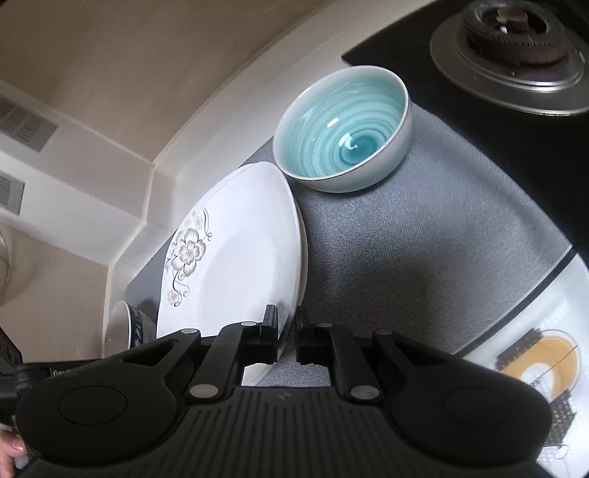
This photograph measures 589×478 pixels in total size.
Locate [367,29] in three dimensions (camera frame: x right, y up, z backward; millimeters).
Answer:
(113, 316, -290)

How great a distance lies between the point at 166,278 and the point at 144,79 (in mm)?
319

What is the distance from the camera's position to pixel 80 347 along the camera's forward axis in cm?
31.9

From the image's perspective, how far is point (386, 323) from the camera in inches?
6.53

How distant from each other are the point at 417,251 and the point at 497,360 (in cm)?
9.0

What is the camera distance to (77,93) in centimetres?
29.5

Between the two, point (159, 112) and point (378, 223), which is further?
point (159, 112)

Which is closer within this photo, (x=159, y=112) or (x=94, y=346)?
(x=94, y=346)

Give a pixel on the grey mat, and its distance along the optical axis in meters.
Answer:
(424, 250), 0.166 meters

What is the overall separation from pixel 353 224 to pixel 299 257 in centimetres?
6.2

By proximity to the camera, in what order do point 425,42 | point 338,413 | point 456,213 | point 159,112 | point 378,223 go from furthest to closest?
point 159,112
point 425,42
point 378,223
point 456,213
point 338,413

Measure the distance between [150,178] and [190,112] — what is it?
0.14 metres

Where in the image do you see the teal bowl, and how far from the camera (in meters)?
(343, 128), 0.234 meters

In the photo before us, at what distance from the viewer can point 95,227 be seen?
0.36 meters

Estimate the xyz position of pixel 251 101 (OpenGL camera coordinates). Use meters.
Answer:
(-0.060, 0.238, -0.397)

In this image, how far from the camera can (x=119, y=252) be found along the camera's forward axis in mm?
416

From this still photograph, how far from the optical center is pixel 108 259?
1.390 feet

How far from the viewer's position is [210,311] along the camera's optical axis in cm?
24.0

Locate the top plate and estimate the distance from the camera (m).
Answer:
(235, 272), 0.235 m

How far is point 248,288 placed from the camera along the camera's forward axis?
0.22 m
